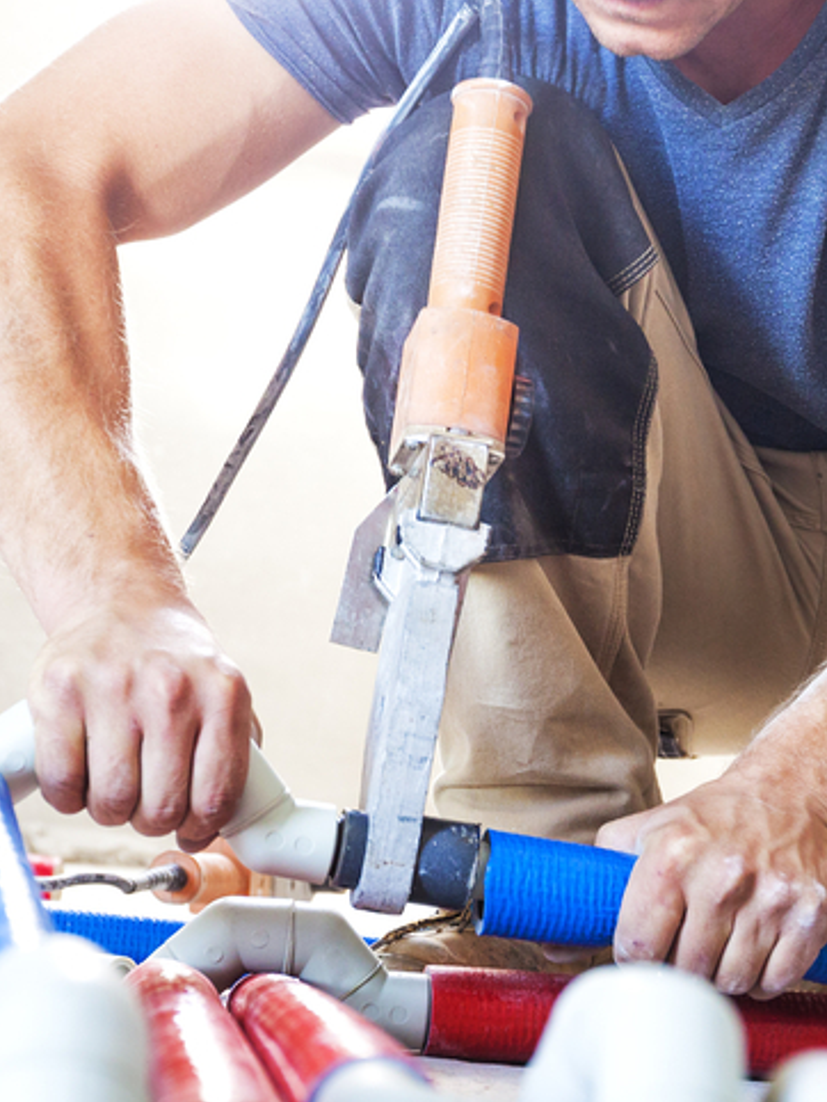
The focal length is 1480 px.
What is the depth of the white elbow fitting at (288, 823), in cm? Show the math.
Edges: (251, 746), (323, 883)
Real span ≈ 10.8 cm
Apparent span = √((323 − 251)² + (883 − 746)²) = 155 px
Distance = focal length × real span / apparent span = 1480 × 10.8 / 155 = 103.1 cm
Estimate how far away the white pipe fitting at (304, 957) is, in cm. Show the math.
Edges: (151, 955), (426, 1042)
Real span ≈ 21.3 cm
Apparent span = √((426 − 151)² + (1042 − 955)²) = 288 px
Distance = focal length × real span / apparent span = 1480 × 21.3 / 288 = 109.5 cm
